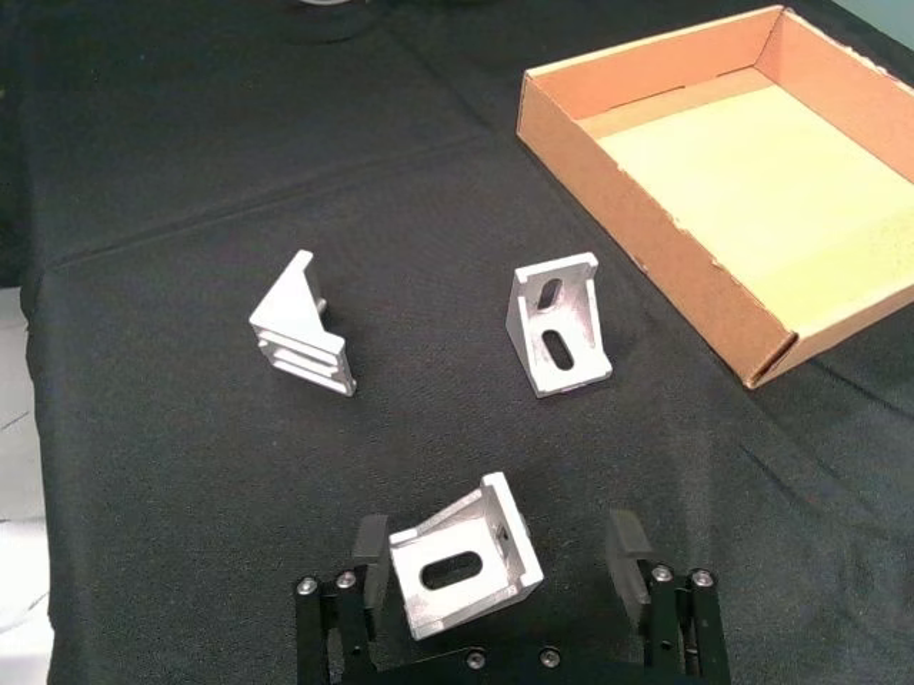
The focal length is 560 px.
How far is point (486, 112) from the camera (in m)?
0.351
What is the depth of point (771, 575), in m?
0.209
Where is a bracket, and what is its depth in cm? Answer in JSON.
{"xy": [461, 580], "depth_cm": 19.8}
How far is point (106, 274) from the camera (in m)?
0.269
